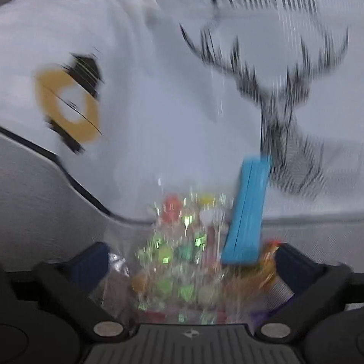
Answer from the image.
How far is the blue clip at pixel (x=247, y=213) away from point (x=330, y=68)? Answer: Best guess: 19.3 centimetres.
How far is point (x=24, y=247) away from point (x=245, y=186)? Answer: Best guess: 16.8 centimetres.
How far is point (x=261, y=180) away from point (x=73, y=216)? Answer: Best guess: 14.7 centimetres.
